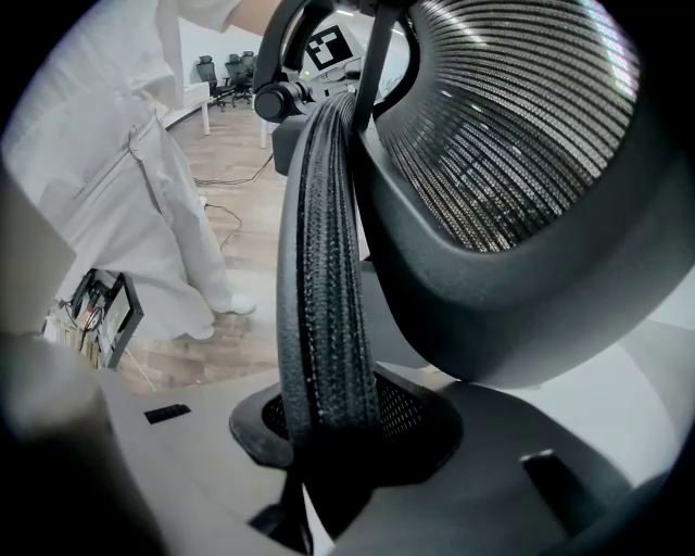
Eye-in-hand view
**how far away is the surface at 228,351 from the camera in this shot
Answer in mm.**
702 millimetres.

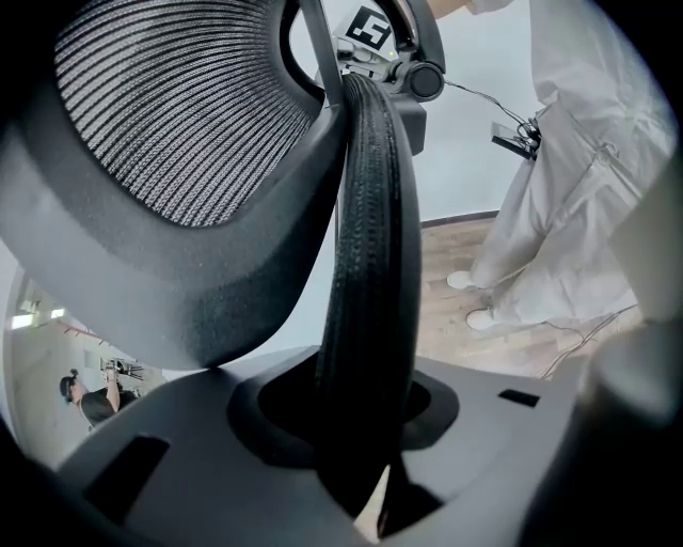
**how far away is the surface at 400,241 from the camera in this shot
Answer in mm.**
63 millimetres.

